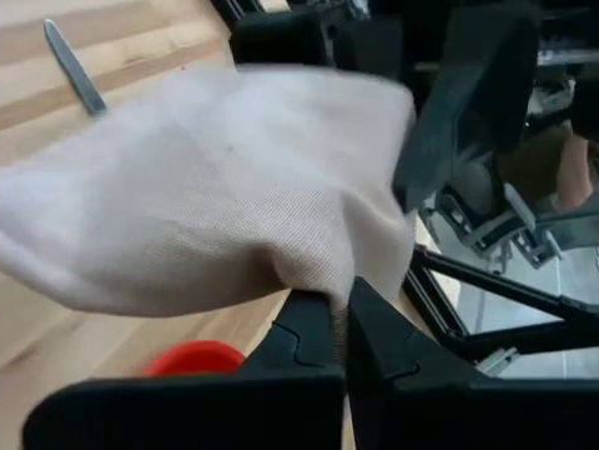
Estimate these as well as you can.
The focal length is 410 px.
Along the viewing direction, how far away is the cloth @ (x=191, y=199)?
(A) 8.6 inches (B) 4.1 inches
(B)
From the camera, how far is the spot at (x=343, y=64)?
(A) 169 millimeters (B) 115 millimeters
(A)
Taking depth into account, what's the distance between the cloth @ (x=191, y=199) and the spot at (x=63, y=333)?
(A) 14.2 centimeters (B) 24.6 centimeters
(B)
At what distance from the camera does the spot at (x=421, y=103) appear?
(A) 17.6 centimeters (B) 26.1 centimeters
(A)
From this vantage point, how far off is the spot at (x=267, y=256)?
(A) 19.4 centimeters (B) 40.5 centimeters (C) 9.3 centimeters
(C)
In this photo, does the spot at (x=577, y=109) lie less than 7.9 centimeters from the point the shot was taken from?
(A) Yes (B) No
(B)
